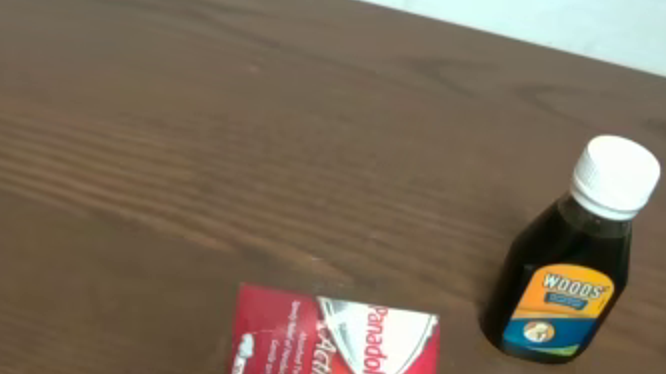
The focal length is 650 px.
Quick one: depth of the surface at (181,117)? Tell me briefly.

Roughly 16.6 inches.

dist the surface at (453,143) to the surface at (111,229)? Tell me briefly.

Roughly 8.9 inches in a straight line.

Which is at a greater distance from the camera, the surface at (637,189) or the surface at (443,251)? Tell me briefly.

My answer is the surface at (443,251).

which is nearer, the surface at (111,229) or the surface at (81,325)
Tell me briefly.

The surface at (81,325), it seems.

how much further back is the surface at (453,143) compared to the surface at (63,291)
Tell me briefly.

Approximately 5.5 inches.

